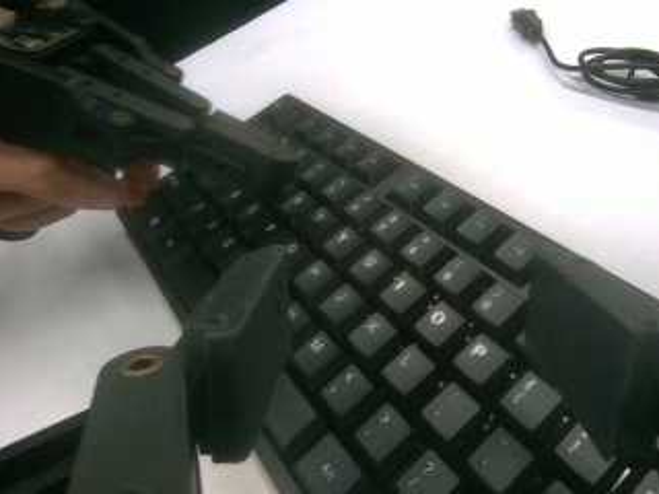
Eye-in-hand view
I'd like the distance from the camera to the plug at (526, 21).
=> 290 millimetres
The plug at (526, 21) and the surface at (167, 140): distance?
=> 250 millimetres
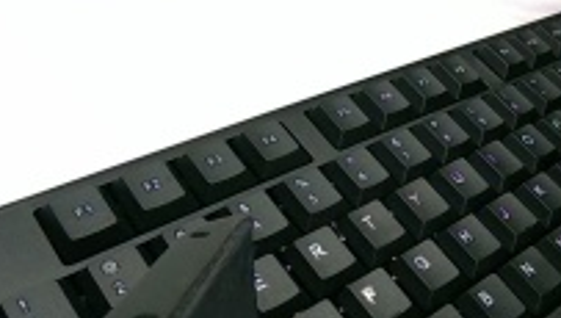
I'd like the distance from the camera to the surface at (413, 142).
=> 196 millimetres
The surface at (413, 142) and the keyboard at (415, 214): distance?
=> 30 millimetres
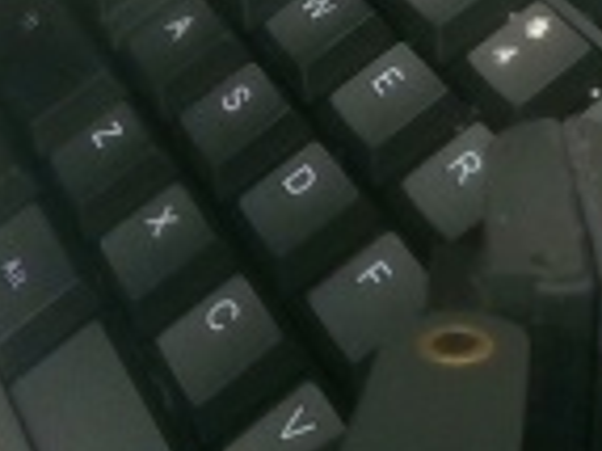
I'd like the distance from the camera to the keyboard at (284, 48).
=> 142 millimetres
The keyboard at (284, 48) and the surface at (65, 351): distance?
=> 53 millimetres
